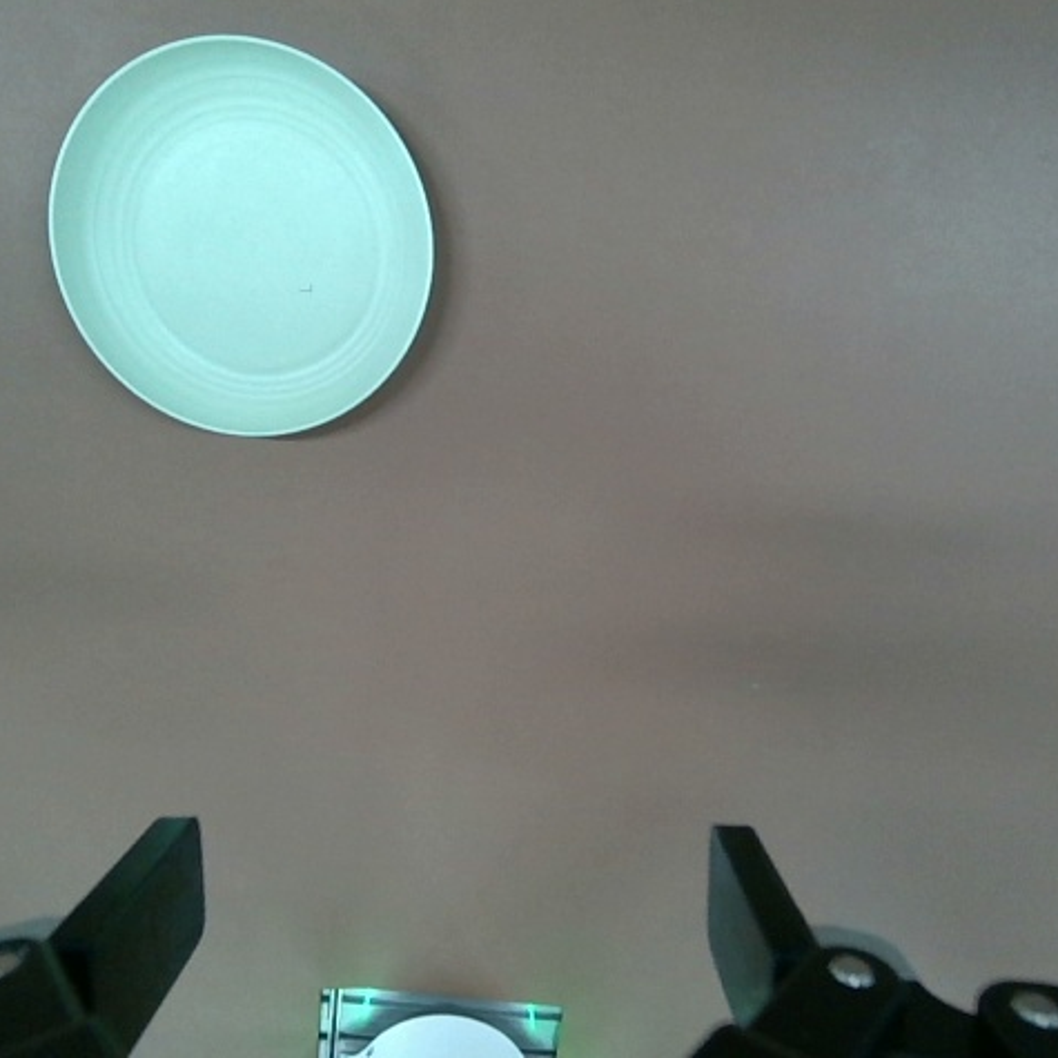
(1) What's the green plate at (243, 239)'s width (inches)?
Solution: 8.9 inches
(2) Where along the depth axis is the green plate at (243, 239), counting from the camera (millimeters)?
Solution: 526 millimeters
